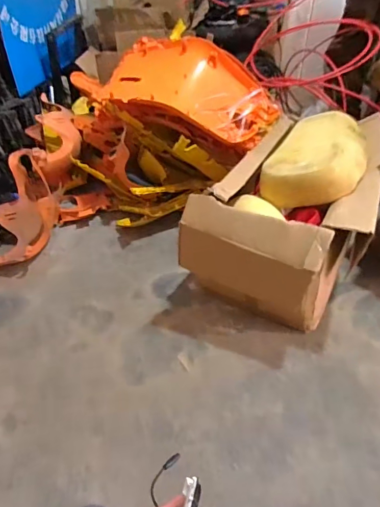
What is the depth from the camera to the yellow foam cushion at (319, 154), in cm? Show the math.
Edge pixels: (262, 165), (367, 164)
Physical span across the view ≈ 31.0 cm
Apparent span = √((367 - 262)² + (165 - 164)²) = 105 px
Focal length ≈ 400 px
Distance = focal length · physical span / apparent span = 400 · 31.0 / 105 = 118.1 cm
